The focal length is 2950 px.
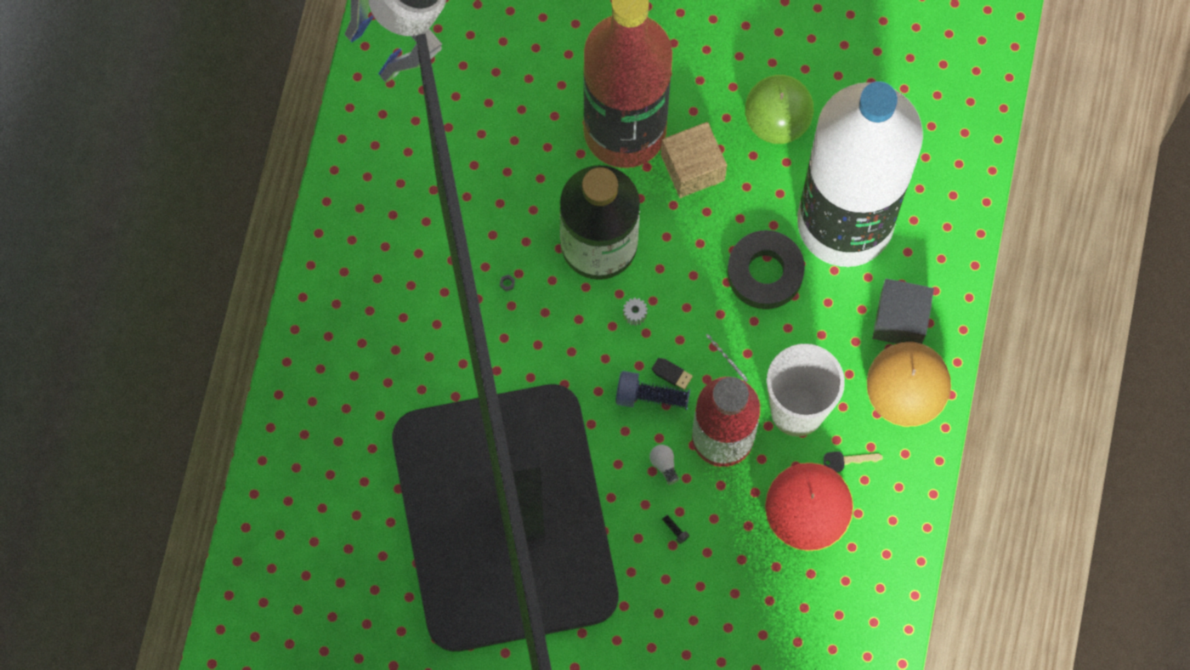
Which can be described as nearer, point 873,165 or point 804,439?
point 873,165

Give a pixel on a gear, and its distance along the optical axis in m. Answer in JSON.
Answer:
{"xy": [633, 316], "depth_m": 2.632}

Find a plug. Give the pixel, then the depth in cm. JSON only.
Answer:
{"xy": [671, 372], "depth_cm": 262.7}

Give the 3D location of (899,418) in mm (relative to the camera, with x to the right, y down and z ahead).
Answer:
(266, 73, 2579)

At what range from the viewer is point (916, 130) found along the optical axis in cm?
244.1

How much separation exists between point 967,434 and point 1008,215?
0.269 meters

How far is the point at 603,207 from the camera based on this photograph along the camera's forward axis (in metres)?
2.527

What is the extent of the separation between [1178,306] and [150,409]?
106.8 cm

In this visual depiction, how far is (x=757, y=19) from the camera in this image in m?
2.730

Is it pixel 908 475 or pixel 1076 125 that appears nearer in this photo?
pixel 908 475

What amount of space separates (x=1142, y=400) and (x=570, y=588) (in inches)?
33.69

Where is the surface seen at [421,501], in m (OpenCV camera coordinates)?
(-0.153, 0.146, 2.592)

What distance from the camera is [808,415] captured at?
2.520m

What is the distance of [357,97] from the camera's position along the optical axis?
270.7 centimetres

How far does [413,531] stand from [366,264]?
0.254m

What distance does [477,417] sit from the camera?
2613mm

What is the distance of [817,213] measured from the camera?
257.1cm

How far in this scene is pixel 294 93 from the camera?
3.467 metres
